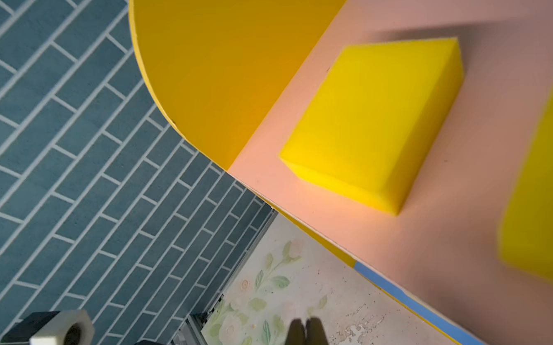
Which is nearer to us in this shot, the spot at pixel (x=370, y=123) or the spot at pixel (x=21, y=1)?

The spot at pixel (x=370, y=123)

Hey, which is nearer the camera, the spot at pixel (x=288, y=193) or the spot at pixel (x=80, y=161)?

The spot at pixel (x=288, y=193)

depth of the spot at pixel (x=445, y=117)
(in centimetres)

Approx. 14.2cm

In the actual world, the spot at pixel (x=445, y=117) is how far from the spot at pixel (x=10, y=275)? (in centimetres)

Approx. 67.7cm

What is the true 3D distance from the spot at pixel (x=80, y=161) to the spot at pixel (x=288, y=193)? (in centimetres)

Approx. 48.4cm

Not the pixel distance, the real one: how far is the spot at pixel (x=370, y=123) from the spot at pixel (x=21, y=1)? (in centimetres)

Approx. 53.0cm

